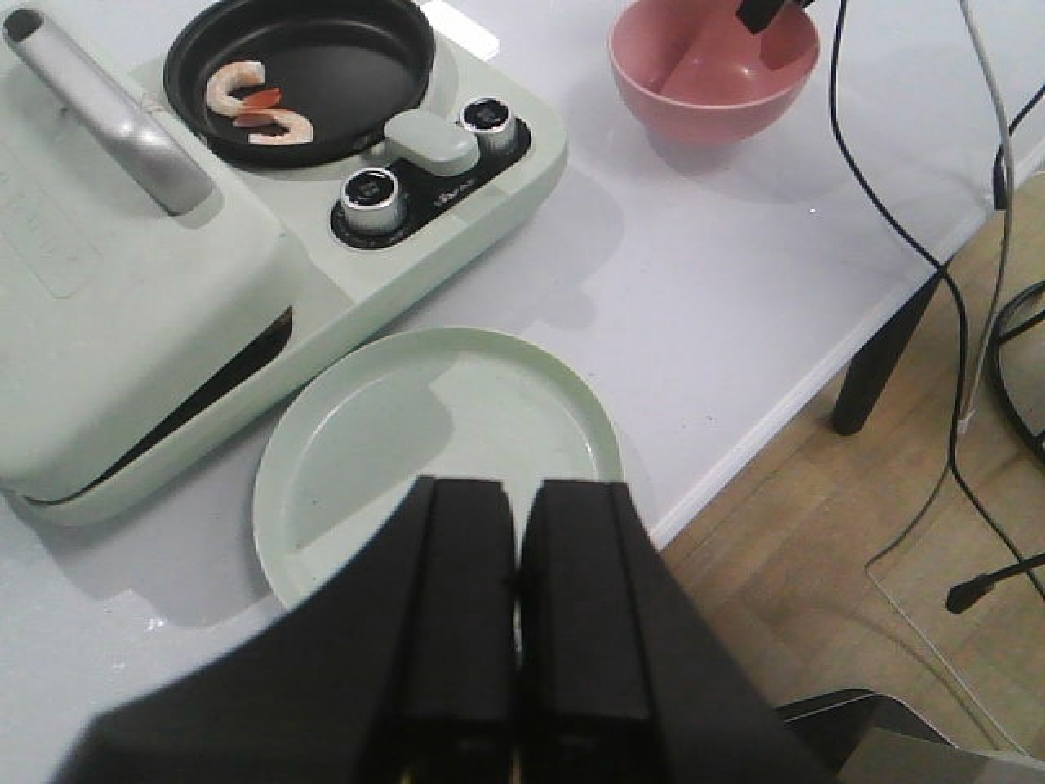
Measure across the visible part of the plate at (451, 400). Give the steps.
Physical span: about 17.8 cm
Edge pixels: (255, 495), (596, 399)
Apparent span = sqrt((596 - 255)^2 + (495 - 399)^2) = 354 px
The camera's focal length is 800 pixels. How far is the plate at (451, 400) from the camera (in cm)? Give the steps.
Depth = focal length * physical span / apparent span = 800 * 17.8 / 354 = 40.2 cm
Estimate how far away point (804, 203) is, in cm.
51.8
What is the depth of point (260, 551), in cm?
37.6
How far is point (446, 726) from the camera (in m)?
0.069
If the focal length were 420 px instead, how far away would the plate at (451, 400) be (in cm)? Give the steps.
Depth = focal length * physical span / apparent span = 420 * 17.8 / 354 = 21.1 cm
